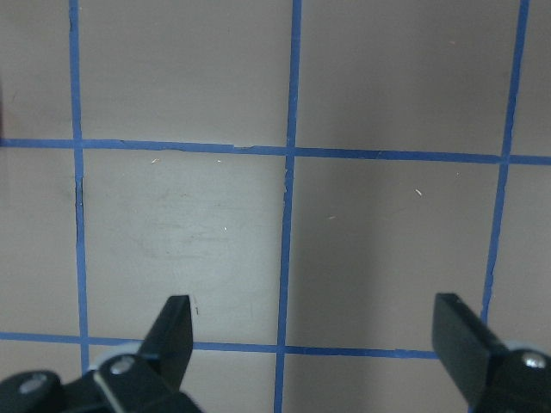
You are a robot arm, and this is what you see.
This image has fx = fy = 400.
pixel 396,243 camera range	47 cm
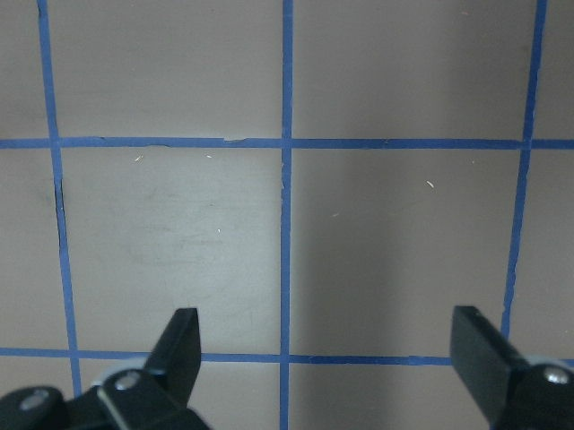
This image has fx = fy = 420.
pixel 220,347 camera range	47 cm
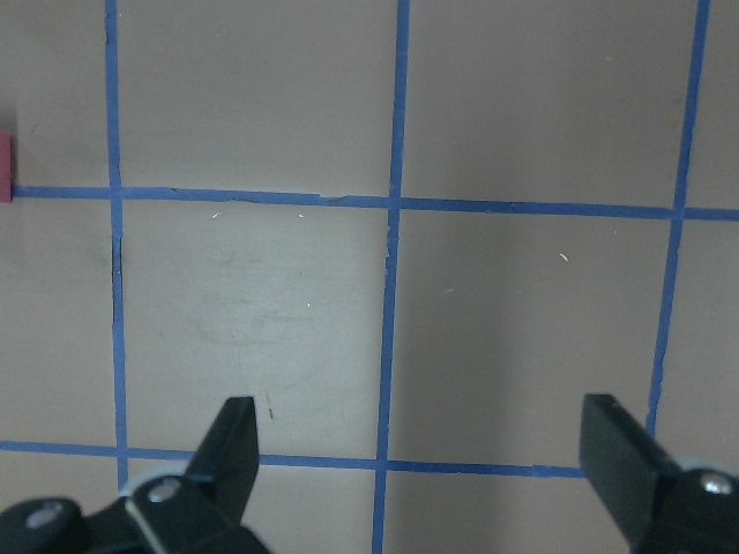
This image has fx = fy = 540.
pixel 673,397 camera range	48 cm
